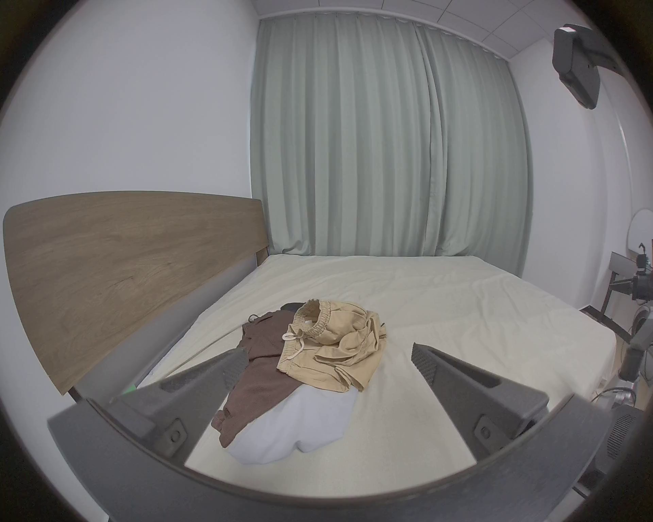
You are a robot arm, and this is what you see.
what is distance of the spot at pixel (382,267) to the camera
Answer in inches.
About 46.7 inches.
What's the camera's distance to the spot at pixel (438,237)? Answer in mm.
I'd say 1402 millimetres.
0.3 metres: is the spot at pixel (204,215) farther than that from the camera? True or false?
true
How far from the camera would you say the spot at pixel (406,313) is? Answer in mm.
I'd say 637 millimetres.
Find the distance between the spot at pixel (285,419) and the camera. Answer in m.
Depth: 0.248 metres.
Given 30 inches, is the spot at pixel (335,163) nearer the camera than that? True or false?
false
